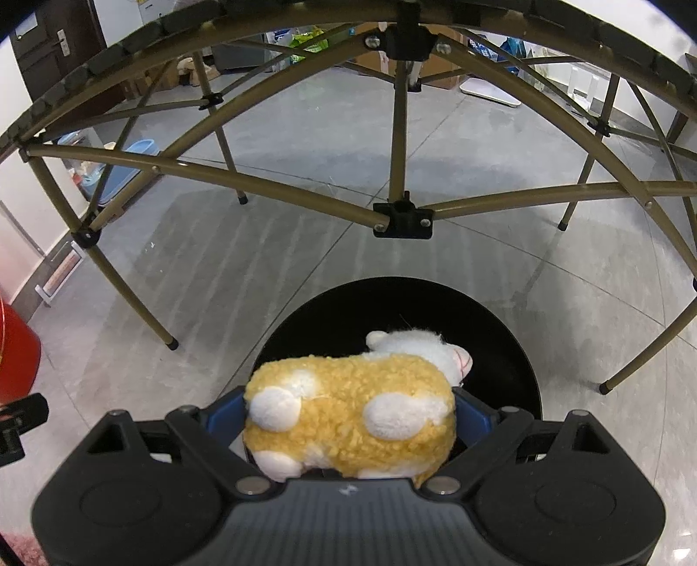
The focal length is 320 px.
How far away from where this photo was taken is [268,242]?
0.698 meters

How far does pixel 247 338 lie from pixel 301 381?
1.577ft

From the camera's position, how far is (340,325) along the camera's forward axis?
294 millimetres

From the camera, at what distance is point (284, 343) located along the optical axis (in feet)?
0.842

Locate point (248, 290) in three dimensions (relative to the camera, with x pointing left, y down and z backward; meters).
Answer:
(0.207, -0.048, -0.627)

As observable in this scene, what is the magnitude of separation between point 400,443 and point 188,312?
62.0 cm

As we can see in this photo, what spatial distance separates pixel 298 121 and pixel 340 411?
4.048ft

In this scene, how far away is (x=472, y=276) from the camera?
0.609m

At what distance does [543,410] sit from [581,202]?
66.7cm

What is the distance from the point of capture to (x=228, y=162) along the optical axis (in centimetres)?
67.2

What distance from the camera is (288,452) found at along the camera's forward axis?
0.354 feet

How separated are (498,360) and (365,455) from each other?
0.189 m

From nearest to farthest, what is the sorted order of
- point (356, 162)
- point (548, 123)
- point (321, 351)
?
point (321, 351) → point (356, 162) → point (548, 123)

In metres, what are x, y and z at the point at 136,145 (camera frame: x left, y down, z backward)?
(0.801, -0.632, -0.886)

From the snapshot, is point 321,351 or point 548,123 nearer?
point 321,351

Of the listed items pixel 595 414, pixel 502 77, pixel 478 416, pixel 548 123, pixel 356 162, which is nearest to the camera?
pixel 478 416

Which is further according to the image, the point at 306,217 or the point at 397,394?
the point at 306,217

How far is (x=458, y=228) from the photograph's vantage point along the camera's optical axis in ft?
2.243

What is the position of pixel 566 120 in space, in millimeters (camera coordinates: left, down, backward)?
(-134, -120, -140)

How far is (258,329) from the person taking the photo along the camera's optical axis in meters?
0.577

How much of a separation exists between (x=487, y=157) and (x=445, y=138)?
16.1 cm

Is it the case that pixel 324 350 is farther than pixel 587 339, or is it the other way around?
pixel 587 339

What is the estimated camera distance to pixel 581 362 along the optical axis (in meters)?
0.491
